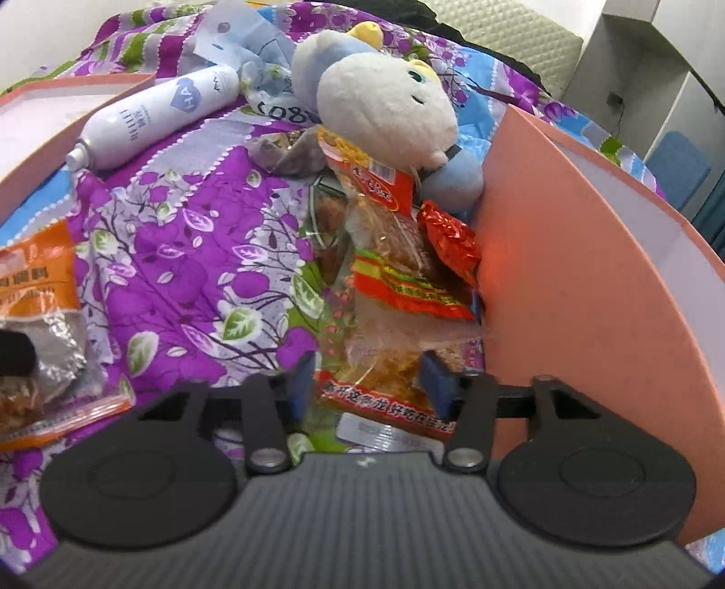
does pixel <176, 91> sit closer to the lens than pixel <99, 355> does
no
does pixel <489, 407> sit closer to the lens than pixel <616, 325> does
yes
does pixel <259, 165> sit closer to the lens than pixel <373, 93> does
no
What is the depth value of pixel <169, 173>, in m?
It's about 0.23 metres away.
